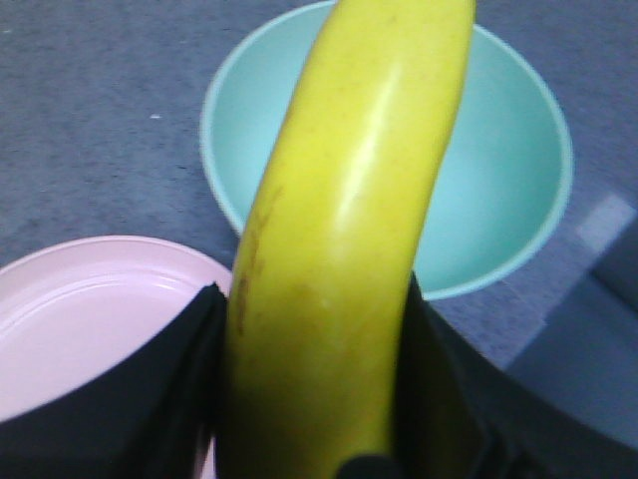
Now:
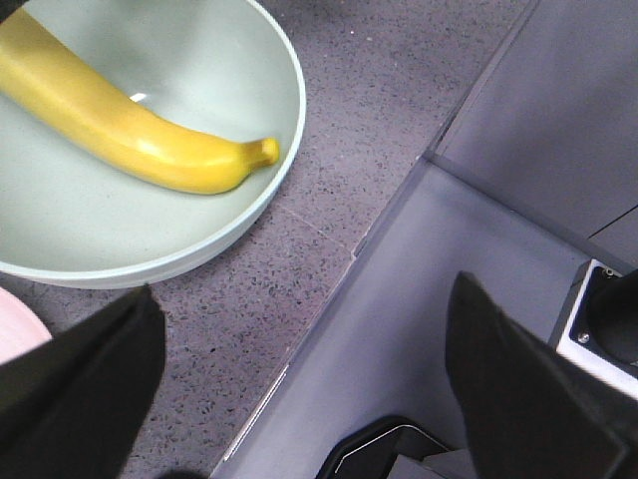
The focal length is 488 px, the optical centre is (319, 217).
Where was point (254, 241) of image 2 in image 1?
hidden
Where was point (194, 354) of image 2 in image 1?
hidden
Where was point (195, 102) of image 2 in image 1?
hidden
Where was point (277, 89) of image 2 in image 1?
[519, 148]
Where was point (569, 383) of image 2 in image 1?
on the gripper
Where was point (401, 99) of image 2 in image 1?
[602, 172]
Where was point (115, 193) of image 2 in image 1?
hidden
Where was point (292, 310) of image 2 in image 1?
hidden
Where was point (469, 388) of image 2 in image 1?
on the gripper
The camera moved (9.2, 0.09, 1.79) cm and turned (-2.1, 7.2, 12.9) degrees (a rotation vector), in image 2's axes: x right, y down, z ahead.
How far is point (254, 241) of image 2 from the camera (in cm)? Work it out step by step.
Match in image 1: hidden, so can't triangulate
Depth ~ 31.7 cm
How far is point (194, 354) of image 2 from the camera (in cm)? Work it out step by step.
Match in image 1: hidden, so can't triangulate
Depth ~ 28.1 cm
